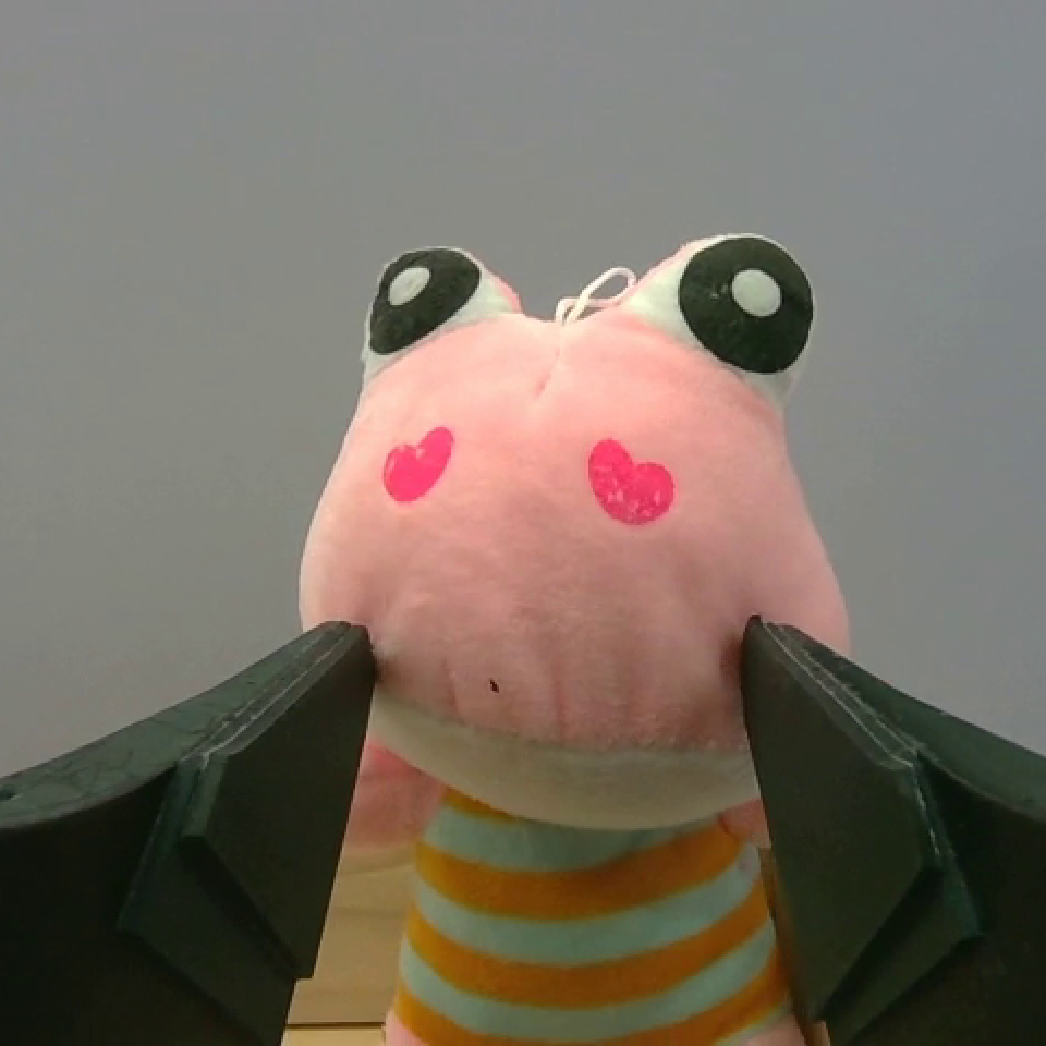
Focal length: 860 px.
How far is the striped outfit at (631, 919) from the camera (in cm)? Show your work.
Actual size ≈ 7.7 cm
Edges: (408, 919), (770, 919)
Size in pixels = 770 − 408 = 362 px
Distance from the camera = focal length × actual size / size in pixels = 860 × 7.7 / 362 = 18.3 cm
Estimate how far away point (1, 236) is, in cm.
39.0
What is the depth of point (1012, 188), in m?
0.374
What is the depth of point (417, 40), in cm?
37.6
